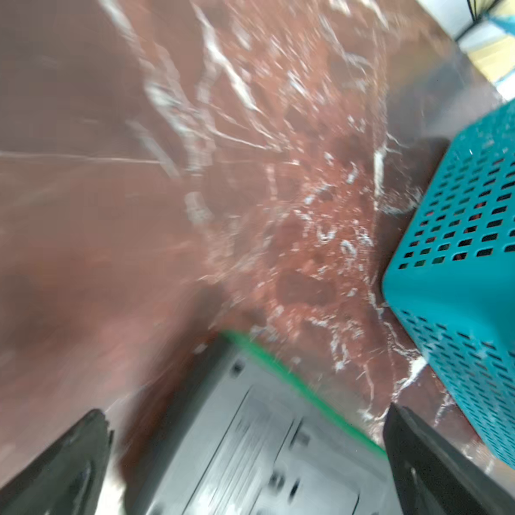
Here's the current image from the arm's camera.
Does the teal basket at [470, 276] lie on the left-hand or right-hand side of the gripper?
right
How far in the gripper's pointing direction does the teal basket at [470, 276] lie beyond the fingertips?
about 7.6 centimetres
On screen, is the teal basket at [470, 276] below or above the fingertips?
above
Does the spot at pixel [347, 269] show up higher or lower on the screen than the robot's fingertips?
higher
